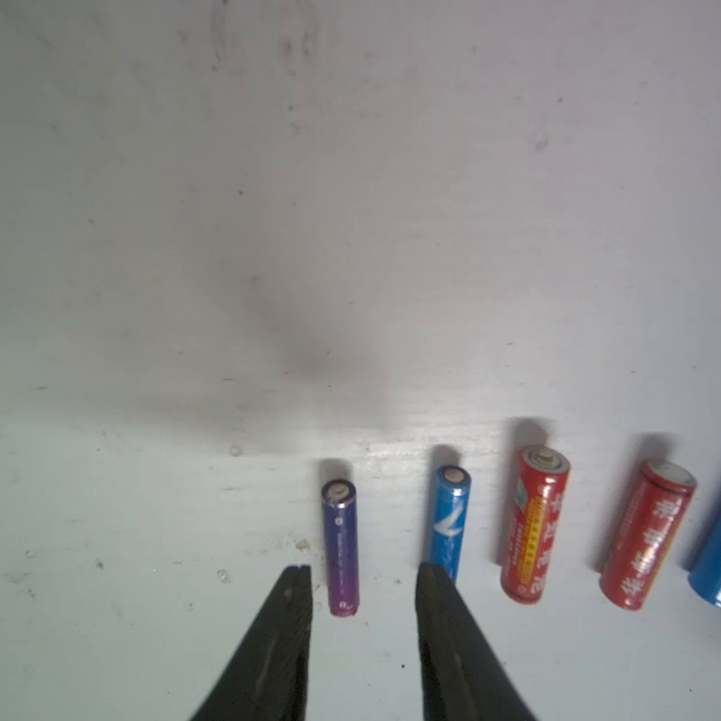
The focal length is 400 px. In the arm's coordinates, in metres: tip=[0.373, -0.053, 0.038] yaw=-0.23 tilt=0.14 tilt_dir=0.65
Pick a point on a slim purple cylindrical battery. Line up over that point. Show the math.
Slim purple cylindrical battery: at (339, 550)
Going straight down, the gripper lands at: (362, 511)
Gap right in the picture ~ -0.007 m
Gap up in the picture ~ -0.010 m
Picture right, in the arm's axes = (cos(yaw), sin(yaw)) = (cos(-0.23), sin(-0.23)) = (0.974, -0.228)
Picture up, in the arm's axes = (-sin(yaw), cos(yaw)) = (0.228, 0.974)
Move = gap right * picture right + gap up * picture up = -0.007 * (0.974, -0.228) + (-0.010) * (0.228, 0.974) = (-0.009, -0.008) m
New position = tip + move = (0.373, -0.053) + (-0.009, -0.008) = (0.364, -0.061) m
Length of the move = sqrt((-0.009)**2 + (-0.008)**2) = 0.012 m
Lined up already (within 0.02 m)? 0.012 < 0.02, so yes
